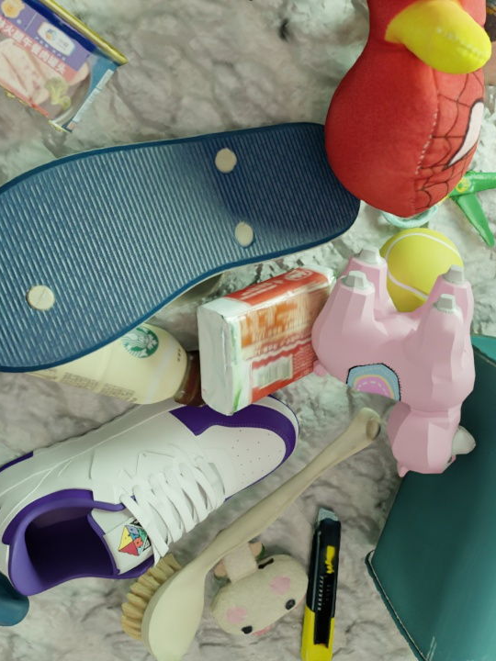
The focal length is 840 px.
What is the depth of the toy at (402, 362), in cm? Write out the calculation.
Opposite edges: (443, 272), (443, 471)
True span ≈ 13.9 cm
Apparent span = 471 - 272 = 199 px
Depth = focal length * true span / apparent span = 840 * 13.9 / 199 = 58.7 cm
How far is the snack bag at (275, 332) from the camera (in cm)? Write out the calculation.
Opposite edges: (331, 270), (208, 405)
True span ≈ 12.9 cm
Apparent span = sqrt((331 - 208)^2 + (405 - 270)^2) = 183 px
Depth = focal length * true span / apparent span = 840 * 12.9 / 183 = 59.2 cm
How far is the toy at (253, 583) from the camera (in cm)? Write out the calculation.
Opposite edges: (216, 593), (305, 593)
True span ≈ 7.6 cm
Apparent span = 305 - 216 = 89 px
Depth = focal length * true span / apparent span = 840 * 7.6 / 89 = 71.7 cm
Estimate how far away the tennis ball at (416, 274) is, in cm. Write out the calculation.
Opposite edges: (393, 302), (453, 243)
True span ≈ 6.2 cm
Apparent span = sqrt((453 - 393)^2 + (302 - 243)^2) = 84 px
Depth = focal length * true span / apparent span = 840 * 6.2 / 84 = 62.0 cm
